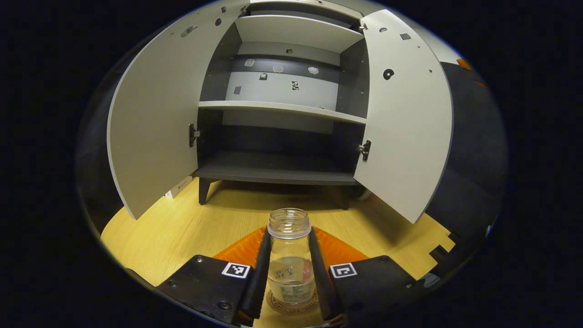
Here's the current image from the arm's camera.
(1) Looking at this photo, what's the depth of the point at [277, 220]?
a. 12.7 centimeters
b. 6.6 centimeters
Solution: a.
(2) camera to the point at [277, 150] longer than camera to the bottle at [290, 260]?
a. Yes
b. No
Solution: a.
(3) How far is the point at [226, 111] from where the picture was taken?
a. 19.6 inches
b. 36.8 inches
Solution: a.
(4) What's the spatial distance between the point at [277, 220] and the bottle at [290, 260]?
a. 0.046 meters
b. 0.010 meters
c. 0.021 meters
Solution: a.
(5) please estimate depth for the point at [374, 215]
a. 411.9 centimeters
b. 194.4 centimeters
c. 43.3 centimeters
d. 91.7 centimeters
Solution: c.
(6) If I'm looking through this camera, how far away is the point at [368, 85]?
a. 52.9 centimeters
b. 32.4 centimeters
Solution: b.
